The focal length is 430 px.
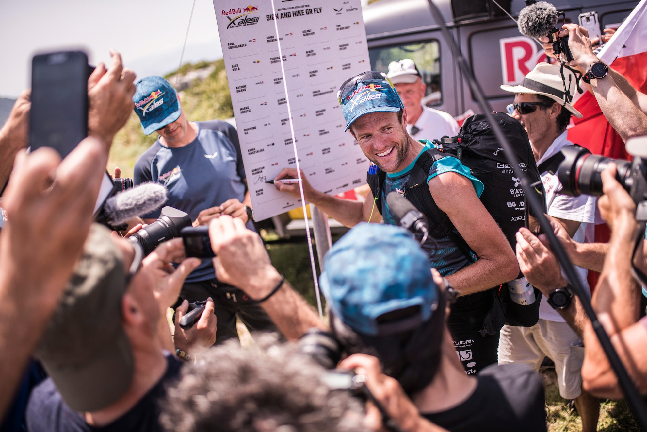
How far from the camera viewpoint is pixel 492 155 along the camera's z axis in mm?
2357

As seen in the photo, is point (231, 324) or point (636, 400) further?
point (231, 324)

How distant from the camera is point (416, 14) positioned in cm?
484

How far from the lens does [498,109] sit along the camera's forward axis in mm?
4703

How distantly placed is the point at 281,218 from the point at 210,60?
1329 cm

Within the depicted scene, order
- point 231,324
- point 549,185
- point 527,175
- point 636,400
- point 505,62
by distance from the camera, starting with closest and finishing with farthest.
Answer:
1. point 636,400
2. point 527,175
3. point 549,185
4. point 231,324
5. point 505,62

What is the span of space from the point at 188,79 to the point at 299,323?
50.2ft

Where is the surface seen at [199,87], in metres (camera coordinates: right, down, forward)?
(-3.93, -4.06, 13.73)

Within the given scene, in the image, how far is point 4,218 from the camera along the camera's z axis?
71.8 inches

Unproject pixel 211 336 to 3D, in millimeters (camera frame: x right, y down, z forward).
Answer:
(-531, 569, 2055)

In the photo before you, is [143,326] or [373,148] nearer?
[143,326]

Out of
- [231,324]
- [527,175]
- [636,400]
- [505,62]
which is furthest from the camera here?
[505,62]

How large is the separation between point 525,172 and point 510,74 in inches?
109

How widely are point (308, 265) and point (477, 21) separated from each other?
347 centimetres

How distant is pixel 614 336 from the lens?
1.31 m

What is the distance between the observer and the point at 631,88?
9.47ft

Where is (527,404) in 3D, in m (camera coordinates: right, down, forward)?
(0.59, 0.55, 1.26)

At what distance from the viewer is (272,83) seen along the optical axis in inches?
109

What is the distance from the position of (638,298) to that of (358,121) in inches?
61.1

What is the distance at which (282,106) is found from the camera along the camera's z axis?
9.30ft

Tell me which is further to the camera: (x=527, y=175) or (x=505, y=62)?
(x=505, y=62)

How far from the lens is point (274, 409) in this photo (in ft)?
3.05

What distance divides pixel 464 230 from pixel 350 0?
1802mm
